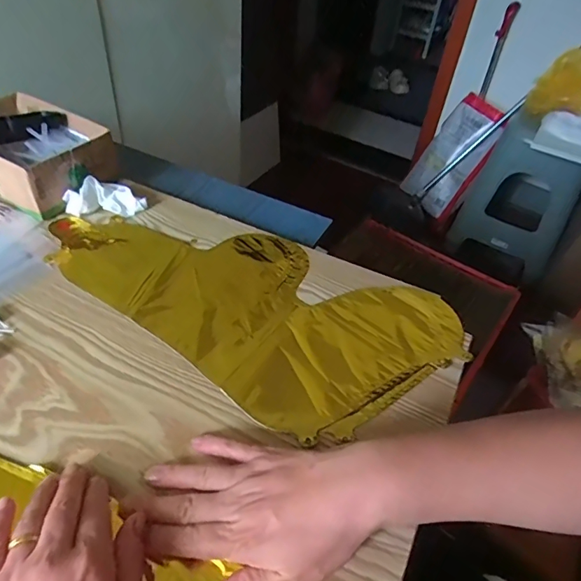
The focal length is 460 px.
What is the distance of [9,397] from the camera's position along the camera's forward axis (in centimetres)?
38.5

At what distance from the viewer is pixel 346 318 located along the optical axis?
47.2 cm

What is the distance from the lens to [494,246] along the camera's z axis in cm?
188.5

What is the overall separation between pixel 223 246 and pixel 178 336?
0.148 meters

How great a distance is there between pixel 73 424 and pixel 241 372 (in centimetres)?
14.3

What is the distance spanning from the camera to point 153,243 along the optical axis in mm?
544

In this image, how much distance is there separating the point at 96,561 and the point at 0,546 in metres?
0.063

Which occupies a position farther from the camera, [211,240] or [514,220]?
[514,220]

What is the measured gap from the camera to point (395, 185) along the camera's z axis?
2148 millimetres

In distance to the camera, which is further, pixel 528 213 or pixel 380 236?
pixel 528 213

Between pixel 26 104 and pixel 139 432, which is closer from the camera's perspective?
pixel 139 432

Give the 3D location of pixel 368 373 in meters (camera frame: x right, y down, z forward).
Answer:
(0.073, 0.077, 0.430)

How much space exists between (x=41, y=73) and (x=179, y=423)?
2.871 ft

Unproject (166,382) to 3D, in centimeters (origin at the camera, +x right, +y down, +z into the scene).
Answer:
(-10.9, 8.2, 40.8)

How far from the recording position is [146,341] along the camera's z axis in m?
0.437

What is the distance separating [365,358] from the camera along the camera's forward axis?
44.0 cm

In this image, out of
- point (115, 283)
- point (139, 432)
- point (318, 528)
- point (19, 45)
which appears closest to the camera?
point (318, 528)

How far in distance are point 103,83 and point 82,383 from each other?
0.793 m

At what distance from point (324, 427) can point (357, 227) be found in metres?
0.745

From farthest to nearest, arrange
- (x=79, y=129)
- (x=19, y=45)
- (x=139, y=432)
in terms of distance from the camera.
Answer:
(x=19, y=45), (x=79, y=129), (x=139, y=432)

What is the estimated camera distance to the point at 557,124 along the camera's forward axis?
1655 mm

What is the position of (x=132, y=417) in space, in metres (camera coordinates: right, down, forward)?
(-0.130, 0.105, 0.379)

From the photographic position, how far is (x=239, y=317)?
46.6 cm
